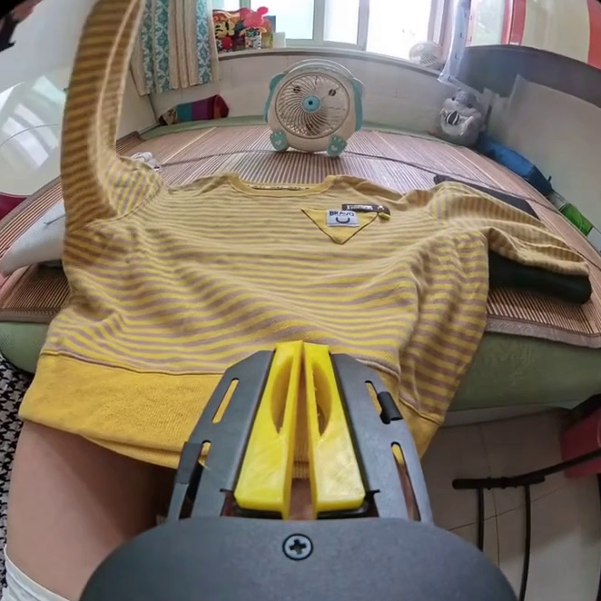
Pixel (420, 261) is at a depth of 36.4 centimetres.
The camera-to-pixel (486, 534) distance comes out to 45.8 centimetres.
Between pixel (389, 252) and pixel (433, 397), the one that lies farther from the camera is pixel (389, 252).
